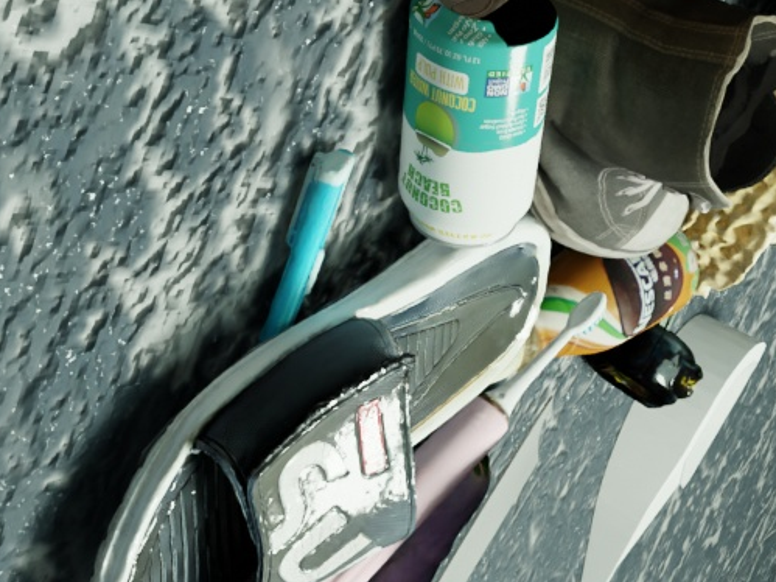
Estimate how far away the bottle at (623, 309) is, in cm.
75.9
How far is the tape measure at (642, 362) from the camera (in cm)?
89.2
